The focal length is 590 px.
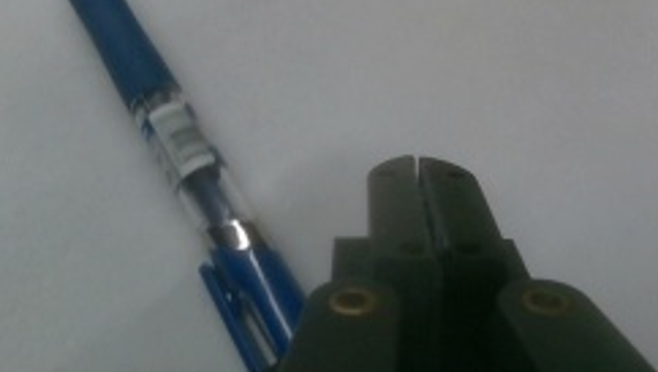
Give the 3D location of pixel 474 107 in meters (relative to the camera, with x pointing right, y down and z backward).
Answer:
(0.035, -0.019, -0.140)

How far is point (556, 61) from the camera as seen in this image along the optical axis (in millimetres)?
147

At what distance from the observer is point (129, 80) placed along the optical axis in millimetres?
128

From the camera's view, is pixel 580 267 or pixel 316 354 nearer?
pixel 316 354

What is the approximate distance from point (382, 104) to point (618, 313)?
6.9 cm

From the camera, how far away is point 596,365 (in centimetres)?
5.9

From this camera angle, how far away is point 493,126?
137 mm

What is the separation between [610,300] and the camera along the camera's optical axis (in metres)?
0.12

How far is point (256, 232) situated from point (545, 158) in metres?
0.07

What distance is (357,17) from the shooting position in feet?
0.49

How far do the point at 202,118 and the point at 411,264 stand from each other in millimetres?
74

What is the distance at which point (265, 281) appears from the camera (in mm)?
110

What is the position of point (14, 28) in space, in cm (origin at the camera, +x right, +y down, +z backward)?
(-7.4, -3.8, -14.2)

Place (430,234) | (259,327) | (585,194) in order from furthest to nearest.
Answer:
1. (585,194)
2. (259,327)
3. (430,234)

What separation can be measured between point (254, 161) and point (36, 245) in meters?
0.05

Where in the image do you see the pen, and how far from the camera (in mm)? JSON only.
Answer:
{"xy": [150, 101], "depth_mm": 125}

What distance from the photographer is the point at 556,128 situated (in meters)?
0.14

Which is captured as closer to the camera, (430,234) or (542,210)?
(430,234)
